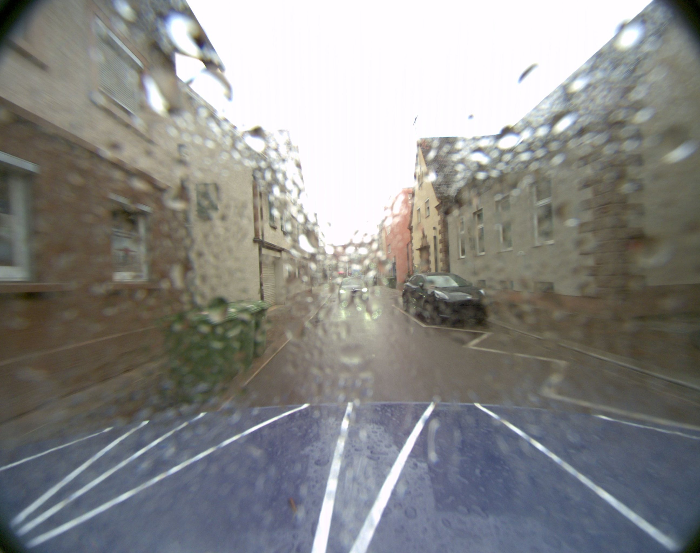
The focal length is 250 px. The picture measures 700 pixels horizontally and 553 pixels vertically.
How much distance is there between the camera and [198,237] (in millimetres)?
10065

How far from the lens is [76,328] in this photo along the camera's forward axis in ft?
11.2

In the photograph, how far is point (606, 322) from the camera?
648 centimetres

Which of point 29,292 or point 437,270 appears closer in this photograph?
point 29,292

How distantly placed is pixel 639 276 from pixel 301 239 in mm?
17588

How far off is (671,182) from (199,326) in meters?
10.9

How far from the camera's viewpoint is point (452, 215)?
15394 mm

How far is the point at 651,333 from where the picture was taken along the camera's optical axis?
5.40m

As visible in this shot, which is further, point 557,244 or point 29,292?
point 557,244

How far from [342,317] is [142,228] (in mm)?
6848

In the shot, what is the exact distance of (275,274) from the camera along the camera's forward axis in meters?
13.7

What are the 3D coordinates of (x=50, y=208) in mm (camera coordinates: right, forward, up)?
(-3895, 3179, 918)

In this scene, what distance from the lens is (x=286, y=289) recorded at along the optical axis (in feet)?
46.6

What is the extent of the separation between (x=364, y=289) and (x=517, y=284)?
7905 mm

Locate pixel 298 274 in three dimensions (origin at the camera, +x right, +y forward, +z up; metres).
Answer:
(-3.80, 17.69, 0.32)

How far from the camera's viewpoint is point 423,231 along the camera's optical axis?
20224 mm

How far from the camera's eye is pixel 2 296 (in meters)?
2.78

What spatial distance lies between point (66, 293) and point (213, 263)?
23.2 ft

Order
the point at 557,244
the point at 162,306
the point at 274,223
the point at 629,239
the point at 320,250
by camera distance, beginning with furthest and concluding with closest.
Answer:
1. the point at 320,250
2. the point at 274,223
3. the point at 557,244
4. the point at 629,239
5. the point at 162,306

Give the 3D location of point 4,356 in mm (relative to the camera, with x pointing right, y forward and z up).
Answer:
(-3806, 2697, -845)

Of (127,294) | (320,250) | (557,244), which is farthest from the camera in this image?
(320,250)

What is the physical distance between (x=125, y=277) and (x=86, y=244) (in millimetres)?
922
